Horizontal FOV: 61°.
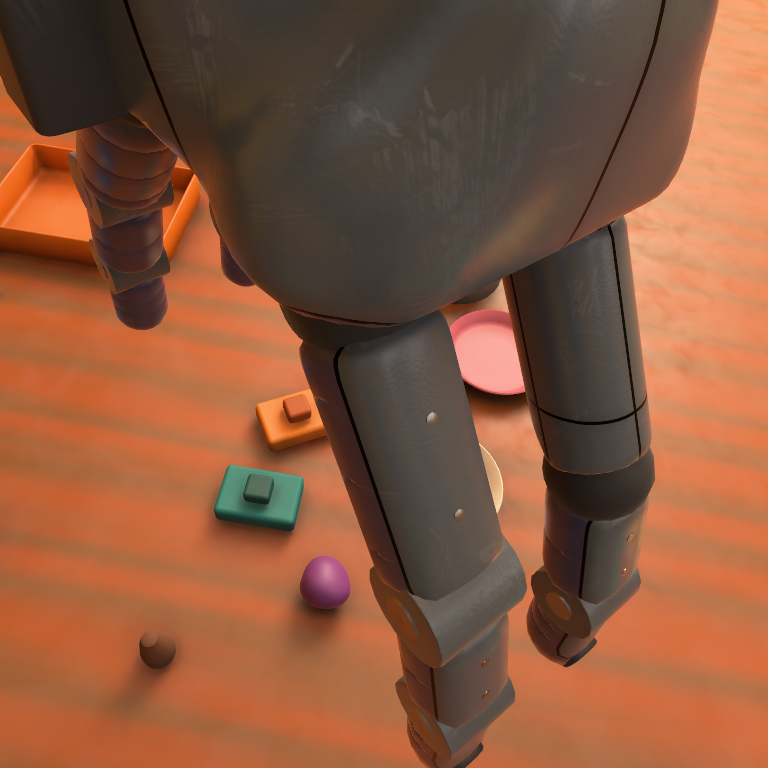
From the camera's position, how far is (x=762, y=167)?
84.7cm

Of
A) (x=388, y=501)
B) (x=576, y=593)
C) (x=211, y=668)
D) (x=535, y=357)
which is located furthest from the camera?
(x=211, y=668)

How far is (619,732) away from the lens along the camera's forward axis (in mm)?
440

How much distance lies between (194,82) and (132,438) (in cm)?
50.1

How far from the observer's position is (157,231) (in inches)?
7.81

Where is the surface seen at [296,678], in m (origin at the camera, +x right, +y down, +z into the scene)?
(-0.060, 0.201, 0.440)

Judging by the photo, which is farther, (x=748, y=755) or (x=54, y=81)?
(x=748, y=755)

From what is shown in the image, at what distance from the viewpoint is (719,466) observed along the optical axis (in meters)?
0.572

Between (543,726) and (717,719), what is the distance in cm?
12.5

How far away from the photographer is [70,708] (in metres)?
0.418

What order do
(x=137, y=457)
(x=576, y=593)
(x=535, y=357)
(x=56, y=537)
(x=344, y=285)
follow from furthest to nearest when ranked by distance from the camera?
1. (x=137, y=457)
2. (x=56, y=537)
3. (x=576, y=593)
4. (x=535, y=357)
5. (x=344, y=285)

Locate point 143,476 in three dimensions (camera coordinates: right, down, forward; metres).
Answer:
(-0.192, 0.074, 0.515)

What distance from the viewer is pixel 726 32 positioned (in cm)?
106.3

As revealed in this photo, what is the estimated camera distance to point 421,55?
0.208 ft

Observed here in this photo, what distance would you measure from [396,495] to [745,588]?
1.698 ft

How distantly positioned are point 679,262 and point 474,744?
2.251ft

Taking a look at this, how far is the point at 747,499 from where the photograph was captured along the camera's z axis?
0.555 meters

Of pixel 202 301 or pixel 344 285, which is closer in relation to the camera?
pixel 344 285

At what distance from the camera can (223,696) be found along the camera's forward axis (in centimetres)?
43.0

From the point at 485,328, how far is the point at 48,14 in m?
0.572

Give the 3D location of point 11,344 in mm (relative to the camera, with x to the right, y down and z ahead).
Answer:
(-332, -35, 576)

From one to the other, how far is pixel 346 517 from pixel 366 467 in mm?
424

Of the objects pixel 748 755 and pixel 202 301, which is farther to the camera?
pixel 202 301
